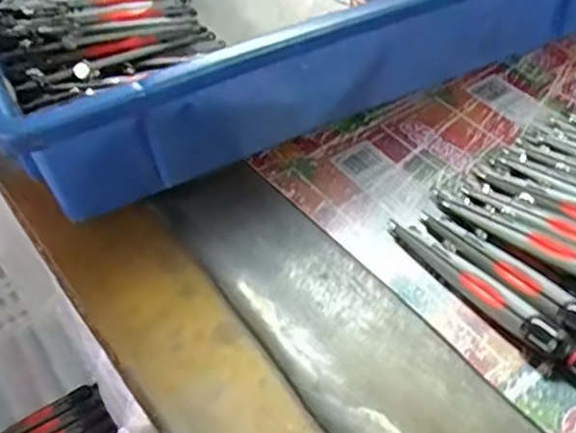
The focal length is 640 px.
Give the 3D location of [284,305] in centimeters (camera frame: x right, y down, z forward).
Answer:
(-0.1, 4.2, 30.5)

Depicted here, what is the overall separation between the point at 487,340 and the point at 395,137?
151mm

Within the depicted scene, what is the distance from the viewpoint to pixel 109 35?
1.264 feet

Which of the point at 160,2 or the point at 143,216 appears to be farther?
the point at 160,2

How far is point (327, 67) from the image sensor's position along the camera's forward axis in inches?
14.21

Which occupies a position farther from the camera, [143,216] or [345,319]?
[143,216]

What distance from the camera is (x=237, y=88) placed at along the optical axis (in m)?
0.333

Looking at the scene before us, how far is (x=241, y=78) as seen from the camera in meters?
0.328

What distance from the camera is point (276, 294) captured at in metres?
0.311

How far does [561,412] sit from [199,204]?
212 mm

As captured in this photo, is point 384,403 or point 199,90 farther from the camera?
point 199,90

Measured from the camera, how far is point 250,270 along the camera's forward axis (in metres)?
0.323

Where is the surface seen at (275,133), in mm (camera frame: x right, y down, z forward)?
(-7, -50, 382)

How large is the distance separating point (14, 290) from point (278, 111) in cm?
44.1

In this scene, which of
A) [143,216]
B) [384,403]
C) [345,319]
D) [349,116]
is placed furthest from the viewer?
[349,116]

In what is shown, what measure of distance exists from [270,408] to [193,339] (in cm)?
5.5

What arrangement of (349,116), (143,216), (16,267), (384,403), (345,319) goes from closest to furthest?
(384,403) → (345,319) → (143,216) → (349,116) → (16,267)

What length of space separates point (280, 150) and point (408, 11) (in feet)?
0.360

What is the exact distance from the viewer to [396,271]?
1.031 feet

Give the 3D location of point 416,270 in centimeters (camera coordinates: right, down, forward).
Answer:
(6.4, 2.7, 31.4)

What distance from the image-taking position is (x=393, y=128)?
0.395 m

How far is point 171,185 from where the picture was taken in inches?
14.16

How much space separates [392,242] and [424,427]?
0.339 feet
